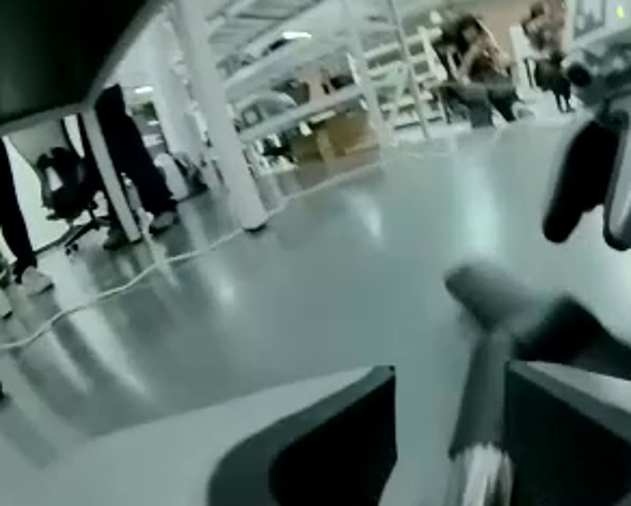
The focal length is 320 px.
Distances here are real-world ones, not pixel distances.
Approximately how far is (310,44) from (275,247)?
5.021 feet

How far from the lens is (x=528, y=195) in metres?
0.458

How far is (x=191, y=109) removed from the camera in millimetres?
2701

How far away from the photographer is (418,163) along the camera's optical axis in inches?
38.85

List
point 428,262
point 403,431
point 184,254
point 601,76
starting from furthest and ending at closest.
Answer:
point 184,254, point 428,262, point 403,431, point 601,76

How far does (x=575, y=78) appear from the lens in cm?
15.4

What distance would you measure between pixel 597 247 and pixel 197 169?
2.946m

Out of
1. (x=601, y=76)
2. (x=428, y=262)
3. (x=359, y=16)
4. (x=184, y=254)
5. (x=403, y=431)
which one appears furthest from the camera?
(x=359, y=16)

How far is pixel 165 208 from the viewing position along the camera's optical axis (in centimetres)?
173.7

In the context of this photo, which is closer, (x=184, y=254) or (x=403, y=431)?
(x=403, y=431)

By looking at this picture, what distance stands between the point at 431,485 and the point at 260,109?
2367 mm

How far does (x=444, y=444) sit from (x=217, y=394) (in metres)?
0.231

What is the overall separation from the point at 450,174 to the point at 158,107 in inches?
110.68

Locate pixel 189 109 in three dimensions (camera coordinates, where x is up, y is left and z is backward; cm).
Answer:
(114.9, 111.5, -270.7)

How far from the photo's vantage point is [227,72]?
2307 mm

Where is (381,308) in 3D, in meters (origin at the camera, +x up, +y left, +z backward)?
(-0.062, -0.070, -0.359)

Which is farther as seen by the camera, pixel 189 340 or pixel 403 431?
pixel 189 340

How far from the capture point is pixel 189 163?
277.3 cm

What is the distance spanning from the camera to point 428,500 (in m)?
0.163

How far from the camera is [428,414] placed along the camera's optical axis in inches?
8.47

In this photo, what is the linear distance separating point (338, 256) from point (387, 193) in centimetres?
31.2

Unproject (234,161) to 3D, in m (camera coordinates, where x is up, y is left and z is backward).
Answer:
(0.222, 0.209, -0.836)

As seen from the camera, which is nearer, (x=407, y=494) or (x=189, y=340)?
(x=407, y=494)
